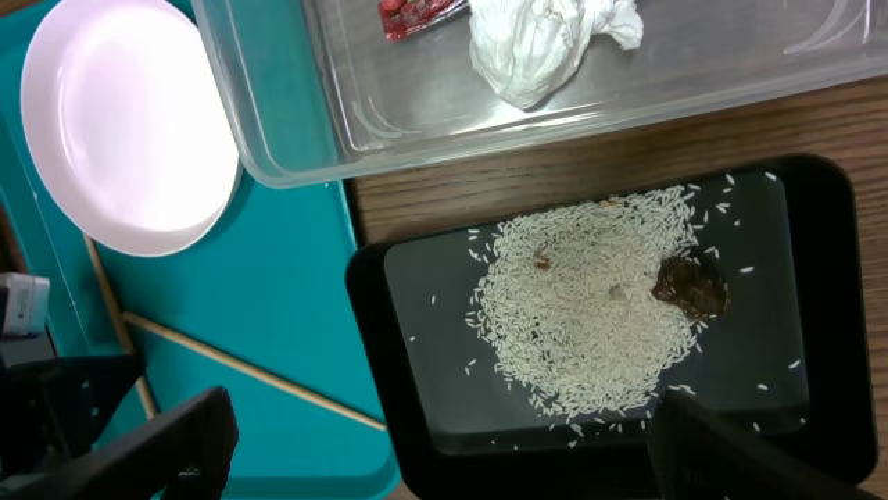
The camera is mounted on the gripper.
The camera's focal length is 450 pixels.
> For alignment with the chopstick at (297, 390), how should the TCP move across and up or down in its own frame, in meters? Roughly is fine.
It's 0.11 m left and 0.18 m down.
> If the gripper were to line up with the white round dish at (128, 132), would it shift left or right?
Confirmed: left.
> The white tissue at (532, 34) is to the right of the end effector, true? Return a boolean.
true
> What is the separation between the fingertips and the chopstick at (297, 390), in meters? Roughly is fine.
Around 0.30 m to the chopstick at (297, 390).
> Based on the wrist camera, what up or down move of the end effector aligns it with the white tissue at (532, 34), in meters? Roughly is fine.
0.08 m up in the wrist view.
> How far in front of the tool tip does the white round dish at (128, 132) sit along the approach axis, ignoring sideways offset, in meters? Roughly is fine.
Roughly 0.27 m ahead of the tips.
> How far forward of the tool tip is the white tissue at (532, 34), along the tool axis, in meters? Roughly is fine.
0.17 m along the approach axis.
